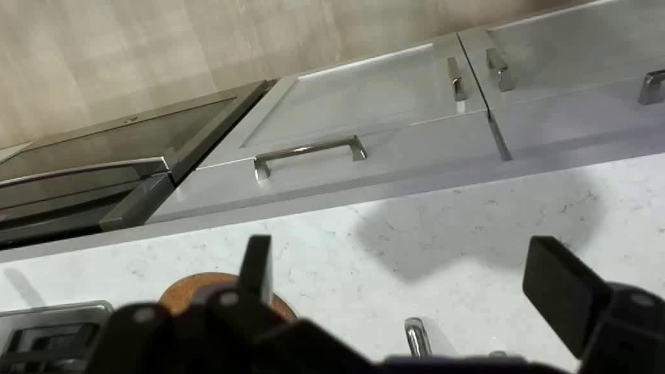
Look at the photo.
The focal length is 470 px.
From the camera's point of view, which is nearer: the point at column 447, row 215 or the point at column 164, row 264?
Answer: It looks like the point at column 447, row 215 is nearer.
Determine whether the point at column 554, row 43 is positioned farther from the camera than the point at column 651, row 40.
Answer: Yes.
Nearer to camera: the point at column 27, row 30, or the point at column 297, row 92?
Answer: The point at column 297, row 92 is nearer.
